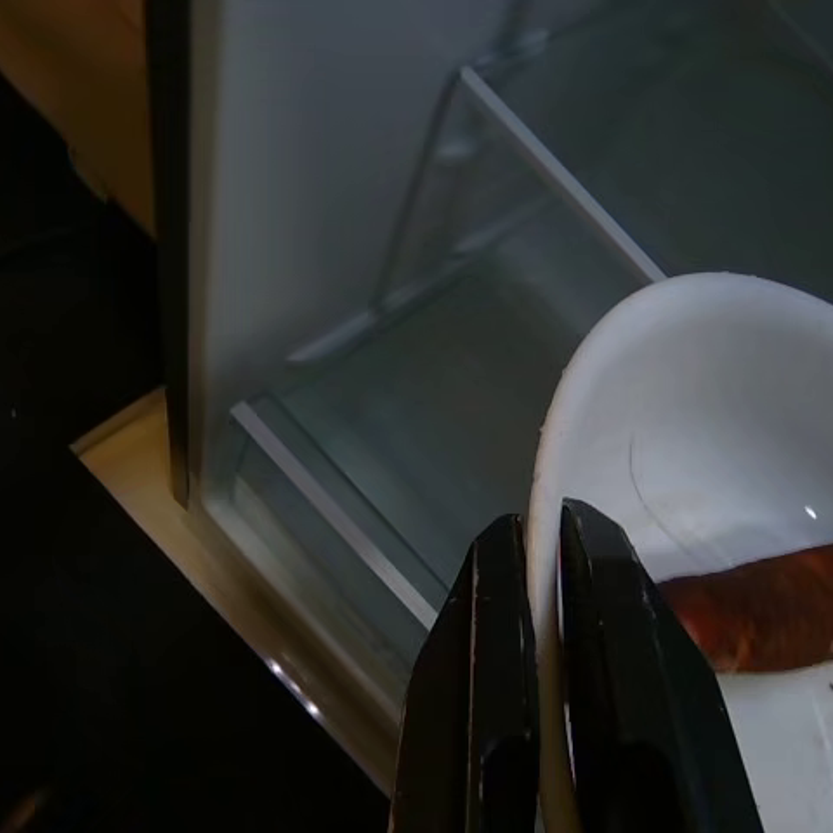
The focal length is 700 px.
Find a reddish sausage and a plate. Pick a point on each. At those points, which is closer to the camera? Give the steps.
Reddish sausage: at (800, 606), depth ~ 14.2 cm
Plate: at (790, 453), depth ~ 17.0 cm
Comparison: 14.2 < 17.0
Closer to the camera: reddish sausage
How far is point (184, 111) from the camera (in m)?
0.223
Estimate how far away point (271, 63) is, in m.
0.215
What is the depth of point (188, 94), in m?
0.215
